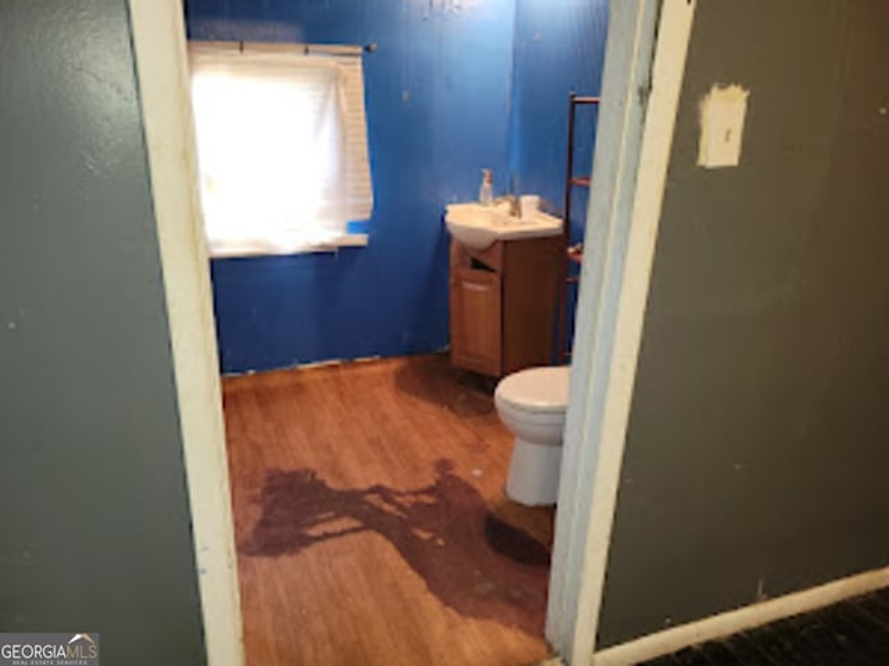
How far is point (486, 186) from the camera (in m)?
3.332
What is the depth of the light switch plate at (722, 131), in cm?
124.3
